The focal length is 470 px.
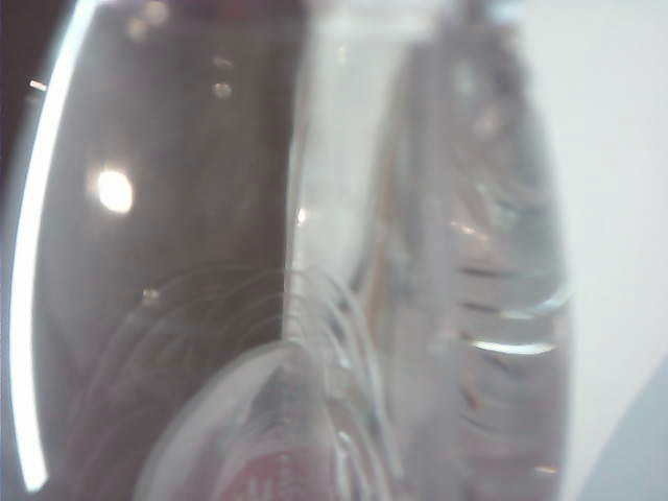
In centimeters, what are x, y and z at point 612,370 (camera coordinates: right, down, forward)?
(10.6, 4.6, 18.7)

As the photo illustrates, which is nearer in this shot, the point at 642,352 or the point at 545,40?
the point at 642,352

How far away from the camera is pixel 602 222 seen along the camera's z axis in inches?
7.35

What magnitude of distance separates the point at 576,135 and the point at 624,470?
134mm

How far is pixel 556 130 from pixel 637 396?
4.41 inches

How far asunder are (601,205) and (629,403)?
0.249 ft

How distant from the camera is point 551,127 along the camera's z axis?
0.691ft

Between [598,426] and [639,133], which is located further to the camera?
[598,426]

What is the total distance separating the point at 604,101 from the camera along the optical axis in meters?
0.181

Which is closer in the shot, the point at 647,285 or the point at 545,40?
the point at 647,285

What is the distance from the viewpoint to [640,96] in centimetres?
16.5

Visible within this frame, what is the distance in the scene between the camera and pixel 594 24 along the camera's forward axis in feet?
0.600

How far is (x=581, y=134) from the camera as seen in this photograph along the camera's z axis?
194mm

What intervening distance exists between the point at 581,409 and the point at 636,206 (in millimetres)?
91

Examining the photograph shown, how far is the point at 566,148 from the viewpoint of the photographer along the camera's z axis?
20.3 centimetres

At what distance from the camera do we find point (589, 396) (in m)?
0.200

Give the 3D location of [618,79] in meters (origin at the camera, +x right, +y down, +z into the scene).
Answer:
(0.101, -0.063, 0.174)
